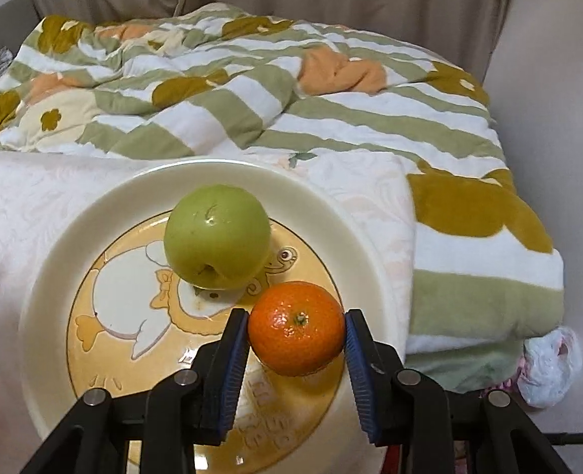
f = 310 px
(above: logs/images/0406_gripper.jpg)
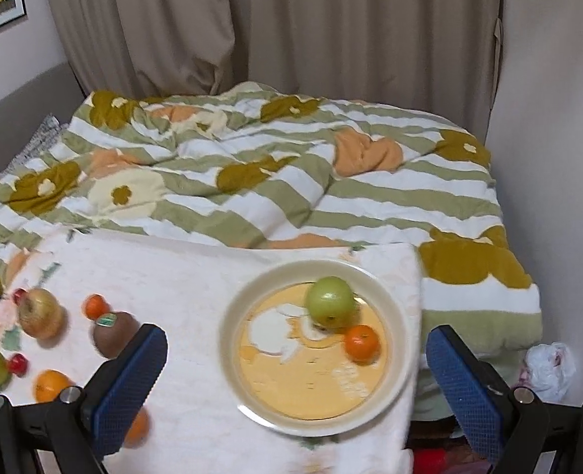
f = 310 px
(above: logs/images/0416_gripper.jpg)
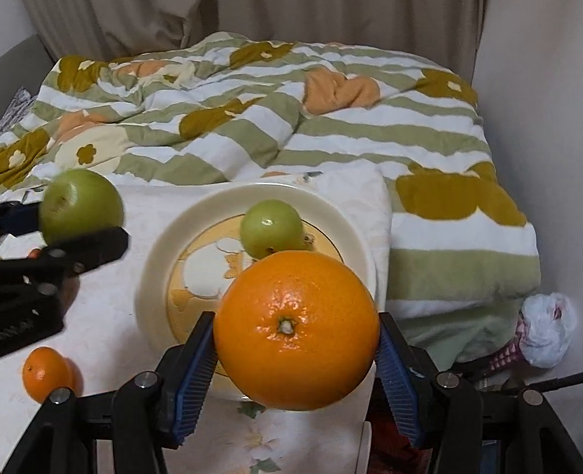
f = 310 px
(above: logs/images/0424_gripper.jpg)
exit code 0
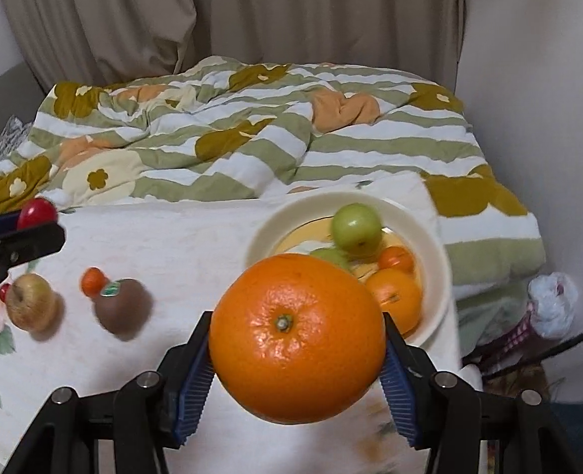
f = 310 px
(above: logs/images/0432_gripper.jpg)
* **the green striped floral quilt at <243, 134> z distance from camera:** 30.0 inches
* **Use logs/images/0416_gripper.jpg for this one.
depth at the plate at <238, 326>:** 12.9 inches
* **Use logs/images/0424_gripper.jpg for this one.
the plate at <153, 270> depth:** 10.2 inches
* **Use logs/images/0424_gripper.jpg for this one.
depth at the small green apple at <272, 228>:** 9.6 inches
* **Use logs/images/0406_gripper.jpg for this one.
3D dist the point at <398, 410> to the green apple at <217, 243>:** 3.8 inches
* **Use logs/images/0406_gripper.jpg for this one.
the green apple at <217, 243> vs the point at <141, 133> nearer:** the green apple at <217, 243>
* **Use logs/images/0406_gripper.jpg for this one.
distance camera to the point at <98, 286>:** 6.4 inches
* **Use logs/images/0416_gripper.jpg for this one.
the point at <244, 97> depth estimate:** 46.2 inches
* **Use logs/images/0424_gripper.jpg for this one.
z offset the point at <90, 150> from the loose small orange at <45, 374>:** 20.9 inches
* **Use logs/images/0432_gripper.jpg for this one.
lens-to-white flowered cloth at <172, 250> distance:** 13.8 inches
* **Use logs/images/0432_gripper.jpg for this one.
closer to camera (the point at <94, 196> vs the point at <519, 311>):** the point at <519, 311>
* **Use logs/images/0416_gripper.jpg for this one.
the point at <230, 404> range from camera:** 10.9 inches
